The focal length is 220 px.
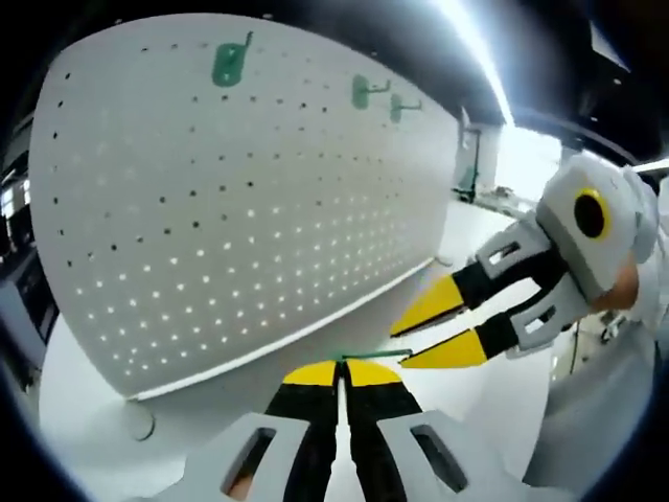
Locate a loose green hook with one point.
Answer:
(371, 356)

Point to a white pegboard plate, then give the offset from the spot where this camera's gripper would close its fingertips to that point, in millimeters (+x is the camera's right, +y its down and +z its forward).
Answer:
[241,210], offset (-81, -90, 56)

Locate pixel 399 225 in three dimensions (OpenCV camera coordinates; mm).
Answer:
(108, -52, 371)

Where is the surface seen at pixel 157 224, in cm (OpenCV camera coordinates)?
(-14.0, -2.4, 13.0)

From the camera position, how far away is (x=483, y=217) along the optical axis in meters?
1.223

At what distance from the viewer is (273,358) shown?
252mm

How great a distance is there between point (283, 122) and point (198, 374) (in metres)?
0.285

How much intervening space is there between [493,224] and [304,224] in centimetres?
126.5

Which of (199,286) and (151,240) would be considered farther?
(199,286)

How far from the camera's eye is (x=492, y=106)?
2.705 meters

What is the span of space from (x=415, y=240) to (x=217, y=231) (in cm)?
37.4

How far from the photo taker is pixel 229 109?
5.30 inches

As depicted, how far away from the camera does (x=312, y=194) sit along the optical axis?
0.740 feet

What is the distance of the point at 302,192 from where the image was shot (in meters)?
0.217

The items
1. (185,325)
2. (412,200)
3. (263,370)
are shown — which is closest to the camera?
(185,325)

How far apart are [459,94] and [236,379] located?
4.554m

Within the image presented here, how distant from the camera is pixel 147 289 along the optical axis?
13.6 centimetres

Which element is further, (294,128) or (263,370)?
(263,370)

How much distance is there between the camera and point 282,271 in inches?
9.25
